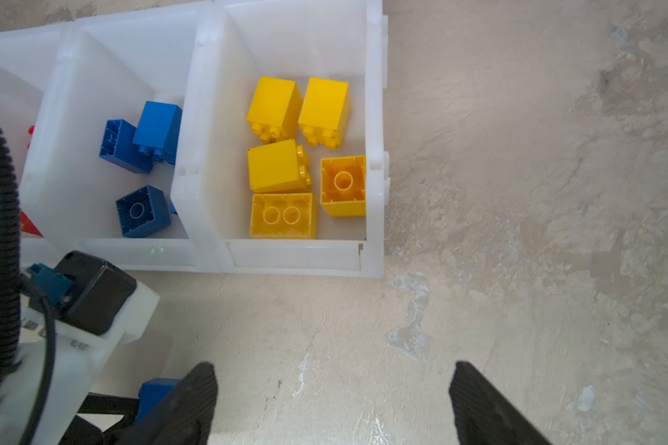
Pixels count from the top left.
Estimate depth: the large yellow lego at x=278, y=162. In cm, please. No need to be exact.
About 23 cm.
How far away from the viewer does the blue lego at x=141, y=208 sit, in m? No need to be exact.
About 0.26 m.
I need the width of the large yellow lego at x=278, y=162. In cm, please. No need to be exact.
About 5 cm.
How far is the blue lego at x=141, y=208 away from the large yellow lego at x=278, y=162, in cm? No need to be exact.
About 13 cm.
